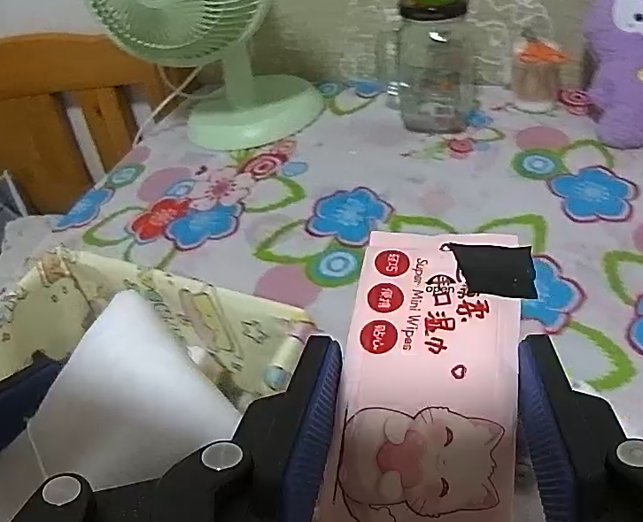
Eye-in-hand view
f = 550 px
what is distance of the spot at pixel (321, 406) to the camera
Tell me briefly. The depth is 103 millimeters.
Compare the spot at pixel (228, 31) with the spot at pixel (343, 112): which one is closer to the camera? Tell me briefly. Should be the spot at pixel (228, 31).
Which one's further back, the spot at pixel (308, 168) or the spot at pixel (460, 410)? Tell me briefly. That would be the spot at pixel (308, 168).
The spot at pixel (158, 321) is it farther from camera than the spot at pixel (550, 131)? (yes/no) No.
